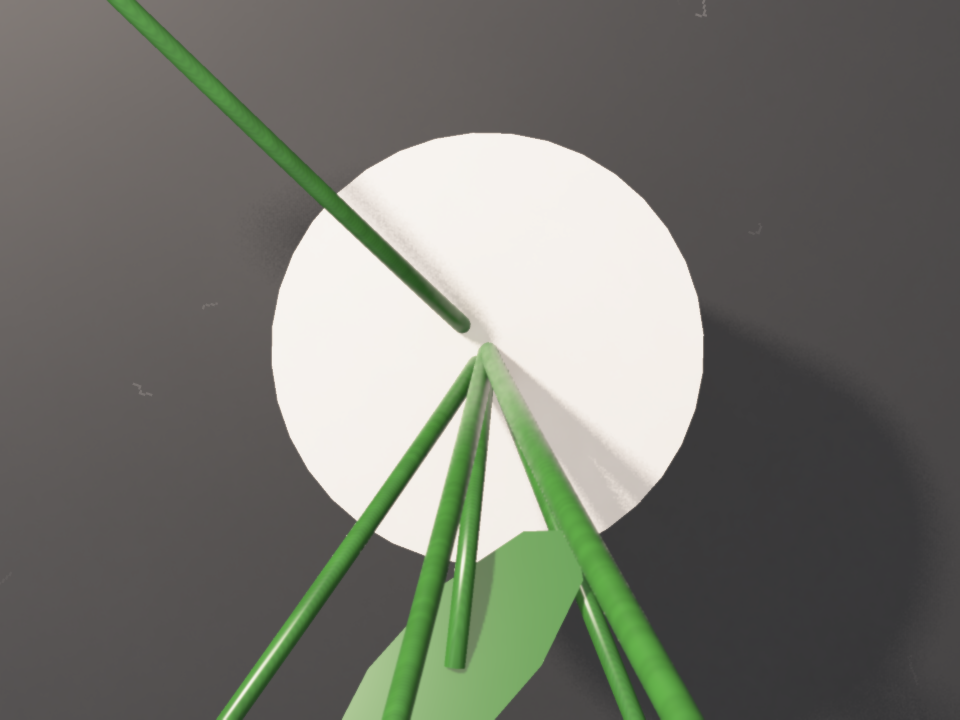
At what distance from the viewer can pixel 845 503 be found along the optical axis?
0.516 metres

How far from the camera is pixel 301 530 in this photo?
1.695ft

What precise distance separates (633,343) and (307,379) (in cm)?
7.1

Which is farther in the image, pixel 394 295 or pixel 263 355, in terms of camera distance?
pixel 263 355

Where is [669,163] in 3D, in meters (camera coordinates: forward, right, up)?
(0.514, 0.049, 0.051)

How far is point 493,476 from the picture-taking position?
432 millimetres

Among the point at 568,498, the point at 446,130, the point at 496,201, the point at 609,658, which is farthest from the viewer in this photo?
the point at 446,130

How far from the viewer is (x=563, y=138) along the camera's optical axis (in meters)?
0.514

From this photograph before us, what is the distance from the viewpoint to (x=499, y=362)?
36.8 centimetres

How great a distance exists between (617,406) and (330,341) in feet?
0.209

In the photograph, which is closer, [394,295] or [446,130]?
[394,295]

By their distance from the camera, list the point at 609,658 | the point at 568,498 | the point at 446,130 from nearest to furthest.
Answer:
the point at 568,498
the point at 609,658
the point at 446,130

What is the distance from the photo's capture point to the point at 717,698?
51.8 cm

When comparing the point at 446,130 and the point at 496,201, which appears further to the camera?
the point at 446,130

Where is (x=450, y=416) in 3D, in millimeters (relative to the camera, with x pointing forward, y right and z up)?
(401, -6, -11)

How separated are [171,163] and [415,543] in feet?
0.454

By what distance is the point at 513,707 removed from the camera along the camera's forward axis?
1.699ft

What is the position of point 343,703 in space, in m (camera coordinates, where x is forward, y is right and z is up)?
(0.518, -0.035, -0.089)

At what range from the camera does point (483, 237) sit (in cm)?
43.1

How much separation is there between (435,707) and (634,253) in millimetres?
114

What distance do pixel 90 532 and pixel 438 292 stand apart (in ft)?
0.486

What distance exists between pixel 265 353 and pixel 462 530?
0.497 ft

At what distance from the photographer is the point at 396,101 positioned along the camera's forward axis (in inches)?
20.22
